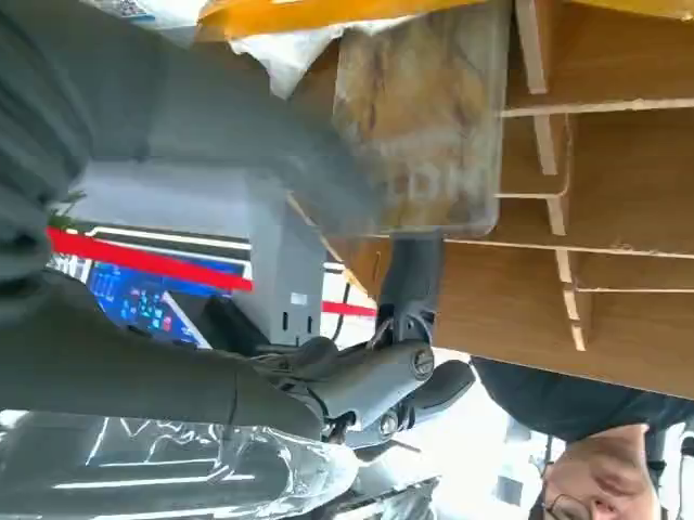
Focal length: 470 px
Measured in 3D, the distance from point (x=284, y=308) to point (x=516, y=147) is one hundred seventeen centimetres.
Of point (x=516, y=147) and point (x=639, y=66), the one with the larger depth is point (x=516, y=147).
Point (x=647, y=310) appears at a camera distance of nineteen centimetres.
